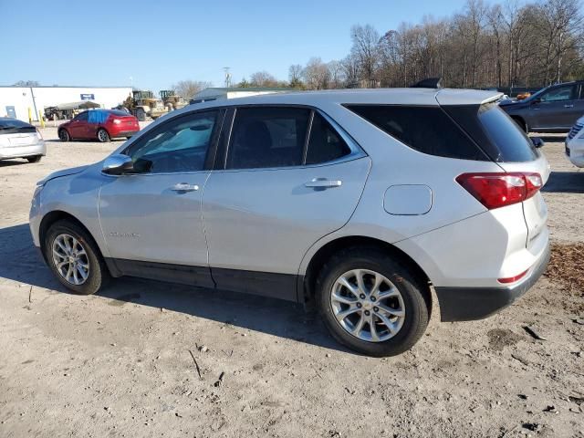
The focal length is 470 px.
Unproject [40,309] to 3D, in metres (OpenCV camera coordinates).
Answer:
(-2.35, 0.85, 4.39)

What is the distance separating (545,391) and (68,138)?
2568 centimetres

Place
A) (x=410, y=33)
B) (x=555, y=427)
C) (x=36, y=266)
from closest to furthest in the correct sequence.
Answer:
(x=555, y=427) → (x=36, y=266) → (x=410, y=33)

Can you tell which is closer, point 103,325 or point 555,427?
point 555,427

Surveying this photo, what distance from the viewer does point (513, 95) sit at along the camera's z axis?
41.9 metres

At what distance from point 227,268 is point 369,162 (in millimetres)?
1404

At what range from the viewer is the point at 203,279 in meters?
3.86

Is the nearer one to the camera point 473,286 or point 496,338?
point 473,286

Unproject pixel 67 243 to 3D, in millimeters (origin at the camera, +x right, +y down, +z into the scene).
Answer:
(-2201, 237, 4605)

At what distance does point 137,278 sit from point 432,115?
3.52 metres

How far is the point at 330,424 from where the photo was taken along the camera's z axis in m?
2.64

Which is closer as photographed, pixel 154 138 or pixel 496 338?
pixel 496 338

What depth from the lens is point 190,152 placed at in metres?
3.98

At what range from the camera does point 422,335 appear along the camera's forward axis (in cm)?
329

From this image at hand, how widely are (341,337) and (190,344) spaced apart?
1.17 meters

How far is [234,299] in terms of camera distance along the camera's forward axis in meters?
4.40

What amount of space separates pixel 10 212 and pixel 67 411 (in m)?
6.85

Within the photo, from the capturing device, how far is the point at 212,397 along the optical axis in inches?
116

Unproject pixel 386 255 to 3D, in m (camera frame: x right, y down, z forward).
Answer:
(0.62, 0.24, 3.08)

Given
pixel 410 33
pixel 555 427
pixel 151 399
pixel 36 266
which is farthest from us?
pixel 410 33

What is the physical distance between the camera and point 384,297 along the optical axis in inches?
124

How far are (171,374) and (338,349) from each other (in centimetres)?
120

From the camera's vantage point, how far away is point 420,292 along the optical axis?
10.0ft
